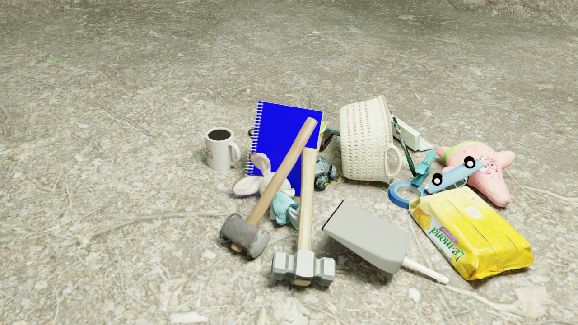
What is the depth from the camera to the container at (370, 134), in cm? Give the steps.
Edges: (379, 95), (379, 181)
Actual span across the line of sight ~ 22.5 cm
Apparent span = 181 - 95 = 86 px
Focal length ~ 410 px
Depth = focal length * actual span / apparent span = 410 * 22.5 / 86 = 107.3 cm
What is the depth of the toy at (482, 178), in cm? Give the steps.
Edges: (436, 150), (509, 201)
Actual span across the line of sight ~ 23.0 cm
Apparent span = sqrt((509 - 436)**2 + (201 - 150)**2) = 89 px
Depth = focal length * actual span / apparent span = 410 * 23.0 / 89 = 106.0 cm
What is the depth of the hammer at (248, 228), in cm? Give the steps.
Edges: (316, 122), (231, 241)
Actual span across the line of sight ~ 31.3 cm
Apparent span = sqrt((316 - 231)**2 + (241 - 122)**2) = 146 px
Depth = focal length * actual span / apparent span = 410 * 31.3 / 146 = 87.9 cm
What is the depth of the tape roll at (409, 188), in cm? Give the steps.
Edges: (388, 194), (428, 194)
Actual span across the line of sight ~ 10.0 cm
Apparent span = 428 - 388 = 40 px
Depth = focal length * actual span / apparent span = 410 * 10.0 / 40 = 102.5 cm
